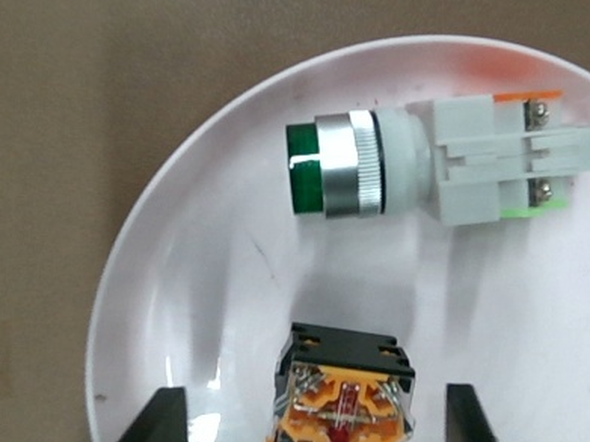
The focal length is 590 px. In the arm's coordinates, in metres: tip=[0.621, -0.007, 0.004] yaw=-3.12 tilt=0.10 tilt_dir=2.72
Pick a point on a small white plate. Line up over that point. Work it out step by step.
Small white plate: pixel (589, 317)
Going straight down, the gripper lands at: (317, 410)
Gap right in the image ~ 0.085 m
Gap up in the image ~ 0.018 m
Image right, in the arm's axes = (cos(yaw), sin(yaw)) = (cos(-3.12), sin(-3.12)) = (-1.000, -0.022)
Image up, in the arm's axes = (-sin(yaw), cos(yaw)) = (0.022, -1.000)
Move = gap right * image right + gap up * image up = 0.085 * (-1.000, -0.022) + 0.018 * (0.022, -1.000) = (-0.085, -0.020) m
New position = tip + move = (0.621, -0.007) + (-0.085, -0.020) = (0.536, -0.027) m
Distance to move = sqrt((-0.085)**2 + (-0.020)**2) = 0.087 m
Lined up to begin with (within 0.02 m)? 0.087 >= 0.02, so no
